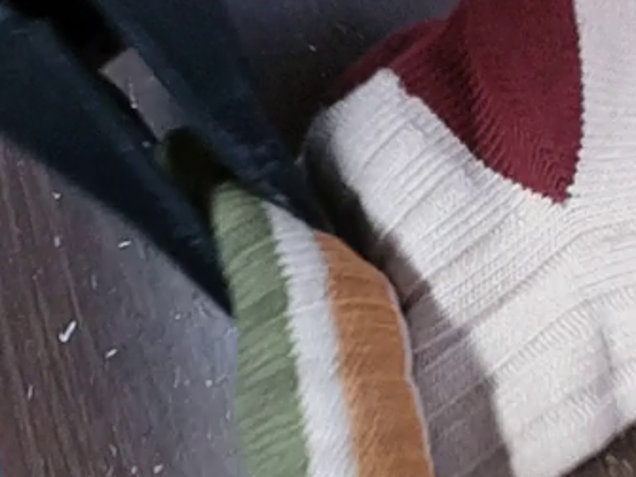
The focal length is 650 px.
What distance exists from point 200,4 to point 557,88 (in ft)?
0.234

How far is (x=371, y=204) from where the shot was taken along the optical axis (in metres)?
0.134

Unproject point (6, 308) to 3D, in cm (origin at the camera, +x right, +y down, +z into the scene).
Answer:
(-11.3, 2.5, 21.4)

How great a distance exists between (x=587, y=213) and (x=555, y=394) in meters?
0.034

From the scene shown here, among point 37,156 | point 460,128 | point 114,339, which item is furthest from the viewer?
point 114,339

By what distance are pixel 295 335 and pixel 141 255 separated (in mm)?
96

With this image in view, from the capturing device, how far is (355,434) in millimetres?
96

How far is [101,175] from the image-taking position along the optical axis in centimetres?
10.9

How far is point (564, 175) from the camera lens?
117 mm

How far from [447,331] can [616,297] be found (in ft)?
0.109

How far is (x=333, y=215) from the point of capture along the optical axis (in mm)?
139

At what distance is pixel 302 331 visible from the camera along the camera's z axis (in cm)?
10.4

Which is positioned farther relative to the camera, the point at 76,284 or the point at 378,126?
the point at 76,284

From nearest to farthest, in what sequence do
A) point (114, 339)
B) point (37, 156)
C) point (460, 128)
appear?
1. point (37, 156)
2. point (460, 128)
3. point (114, 339)

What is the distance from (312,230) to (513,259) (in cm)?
3.8

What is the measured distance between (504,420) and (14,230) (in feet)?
0.621

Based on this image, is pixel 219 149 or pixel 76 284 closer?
pixel 219 149

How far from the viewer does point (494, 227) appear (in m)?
0.121

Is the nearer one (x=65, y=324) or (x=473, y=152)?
(x=473, y=152)

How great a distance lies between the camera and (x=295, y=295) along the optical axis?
10.6 centimetres

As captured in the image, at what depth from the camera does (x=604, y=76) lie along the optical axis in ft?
0.391

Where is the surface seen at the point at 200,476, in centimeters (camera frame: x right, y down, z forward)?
(-3.0, 6.0, 15.4)

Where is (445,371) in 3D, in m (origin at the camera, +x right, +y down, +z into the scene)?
(0.025, 0.026, 0.122)
